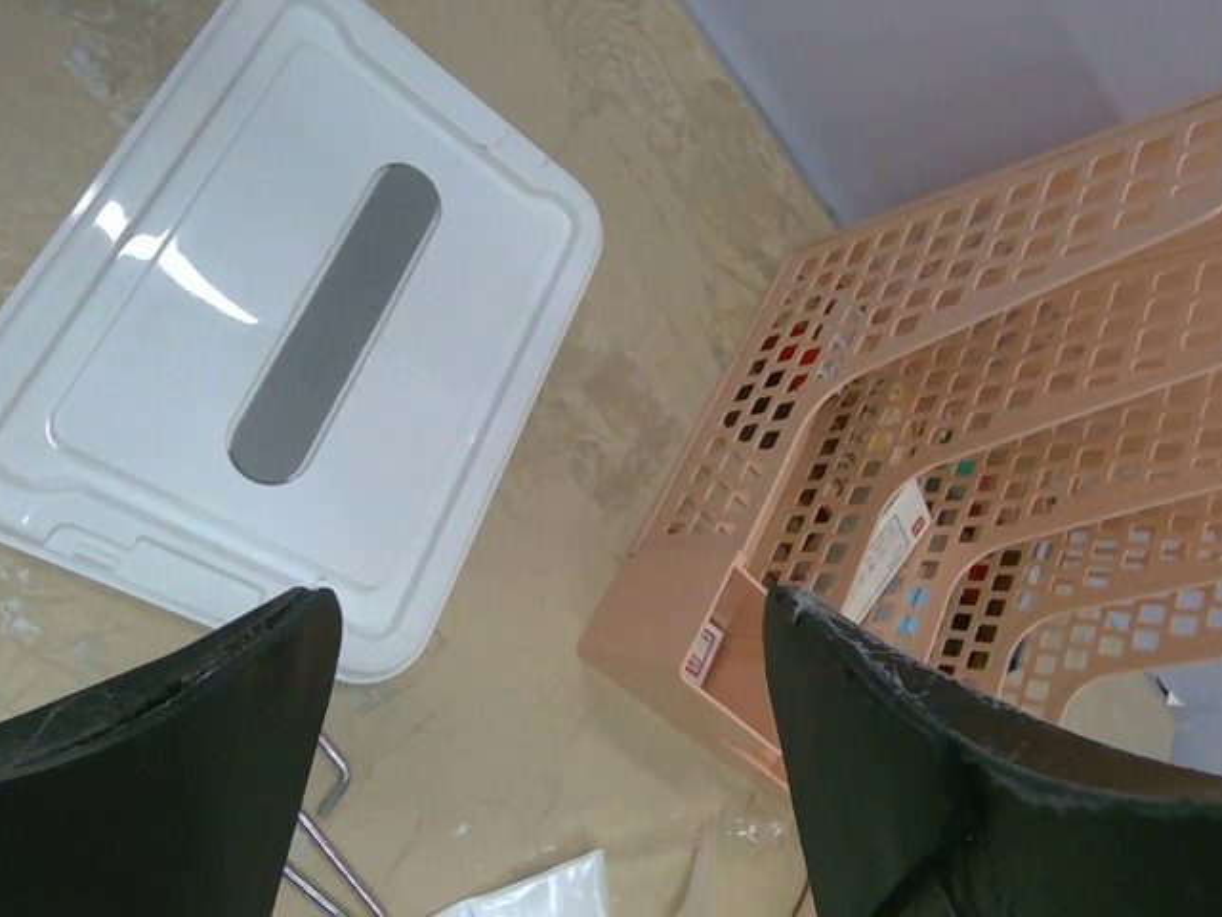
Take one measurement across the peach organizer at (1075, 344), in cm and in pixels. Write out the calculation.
Actual span ≈ 28.4 cm
Edges: (867, 223), (1044, 619)
Span in the image = √((1044 − 867)² + (619 − 223)²) = 434 px
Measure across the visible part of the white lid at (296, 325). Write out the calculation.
Actual span ≈ 21.2 cm
Edges: (66, 223), (519, 424)
Span in the image = √((519 − 66)² + (424 − 223)²) = 496 px
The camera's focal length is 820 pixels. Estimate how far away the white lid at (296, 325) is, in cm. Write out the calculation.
Depth = focal length × actual span / span in the image = 820 × 21.2 / 496 = 35.0 cm
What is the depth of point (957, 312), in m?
0.40
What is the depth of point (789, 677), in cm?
12.9
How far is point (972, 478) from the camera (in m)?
0.54
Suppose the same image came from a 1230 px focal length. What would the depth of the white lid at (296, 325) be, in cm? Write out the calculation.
Depth = focal length × actual span / span in the image = 1230 × 21.2 / 496 = 52.6 cm
